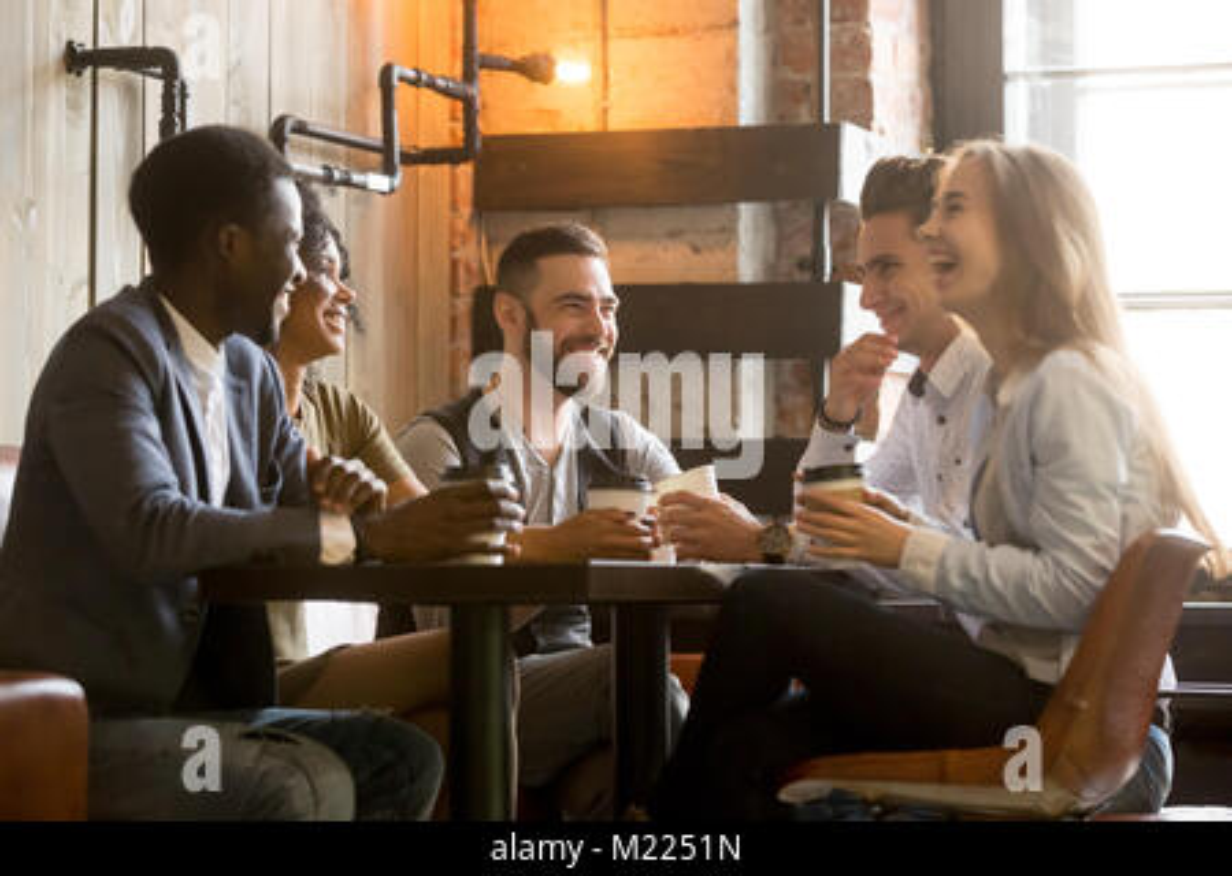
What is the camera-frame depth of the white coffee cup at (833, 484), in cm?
451.6
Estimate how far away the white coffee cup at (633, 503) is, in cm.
483.3
